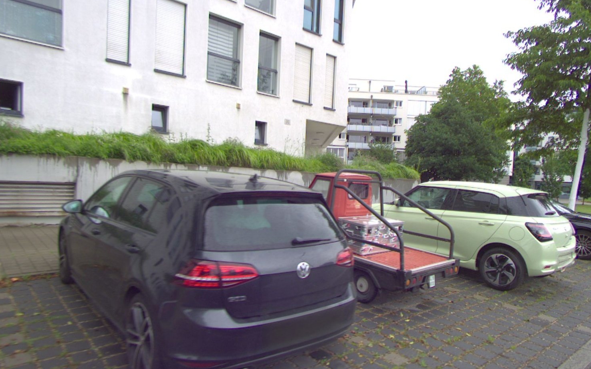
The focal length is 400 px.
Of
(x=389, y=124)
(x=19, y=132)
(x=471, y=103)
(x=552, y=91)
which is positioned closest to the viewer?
(x=19, y=132)

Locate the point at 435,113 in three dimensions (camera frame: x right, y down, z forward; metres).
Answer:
(17.24, -8.34, 48.99)

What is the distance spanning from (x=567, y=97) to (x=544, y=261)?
1026cm

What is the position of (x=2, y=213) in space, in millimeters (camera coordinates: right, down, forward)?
(-5660, 543, 7623)

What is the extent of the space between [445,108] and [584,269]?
44.7 metres

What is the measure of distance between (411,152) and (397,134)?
45.2ft

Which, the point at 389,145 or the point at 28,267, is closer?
the point at 28,267

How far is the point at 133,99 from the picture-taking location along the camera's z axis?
1203cm

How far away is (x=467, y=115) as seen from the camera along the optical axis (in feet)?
140

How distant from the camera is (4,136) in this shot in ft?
25.9

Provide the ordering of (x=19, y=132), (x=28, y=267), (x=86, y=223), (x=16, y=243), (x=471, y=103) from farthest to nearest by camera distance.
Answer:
(x=471, y=103) → (x=19, y=132) → (x=16, y=243) → (x=28, y=267) → (x=86, y=223)

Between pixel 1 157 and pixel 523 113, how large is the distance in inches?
577

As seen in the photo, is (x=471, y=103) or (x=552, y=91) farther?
(x=471, y=103)

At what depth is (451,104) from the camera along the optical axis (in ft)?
155

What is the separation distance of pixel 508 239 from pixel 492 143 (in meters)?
39.5

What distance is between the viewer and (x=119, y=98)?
11.8 meters

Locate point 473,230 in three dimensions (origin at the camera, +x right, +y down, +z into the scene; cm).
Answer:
(272, 68, 606)

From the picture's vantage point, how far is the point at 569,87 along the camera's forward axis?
10885 mm

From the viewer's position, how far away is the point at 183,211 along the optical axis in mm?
2719

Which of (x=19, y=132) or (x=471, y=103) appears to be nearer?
(x=19, y=132)

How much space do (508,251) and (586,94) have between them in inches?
340

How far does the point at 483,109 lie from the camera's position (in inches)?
1824

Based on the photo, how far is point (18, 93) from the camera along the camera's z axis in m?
10.4
